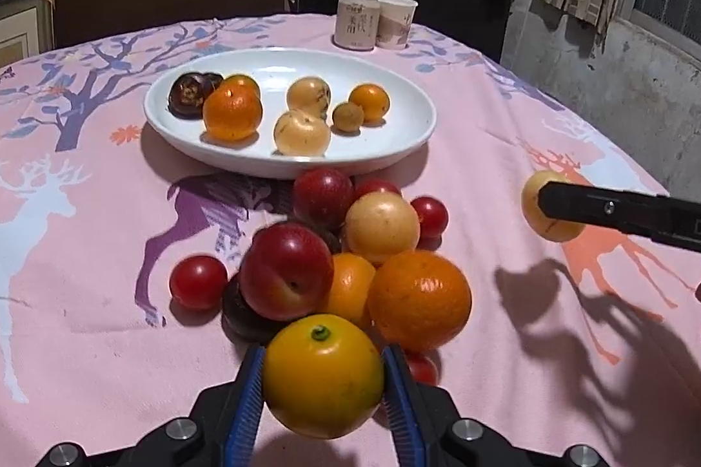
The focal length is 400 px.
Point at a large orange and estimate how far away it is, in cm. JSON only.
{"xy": [419, 296], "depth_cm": 15.4}
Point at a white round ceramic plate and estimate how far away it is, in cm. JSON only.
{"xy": [409, 125], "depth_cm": 33.8}
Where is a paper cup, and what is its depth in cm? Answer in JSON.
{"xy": [398, 11], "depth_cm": 52.6}
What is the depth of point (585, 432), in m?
0.158
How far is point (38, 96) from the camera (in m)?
0.377
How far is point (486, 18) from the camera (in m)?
1.439
